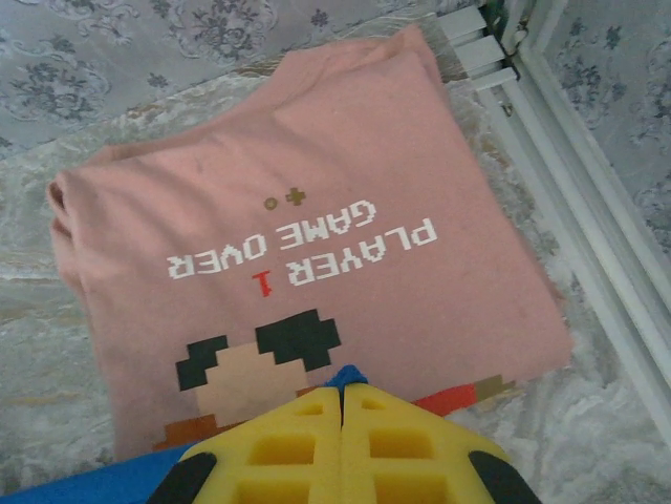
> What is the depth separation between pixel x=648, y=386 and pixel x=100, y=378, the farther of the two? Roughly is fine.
~34 mm
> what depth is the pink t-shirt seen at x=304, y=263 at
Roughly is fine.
~212 mm
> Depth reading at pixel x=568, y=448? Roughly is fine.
~198 mm
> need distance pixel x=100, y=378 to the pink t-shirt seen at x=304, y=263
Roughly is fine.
~141 mm
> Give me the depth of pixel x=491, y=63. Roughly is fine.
~285 mm
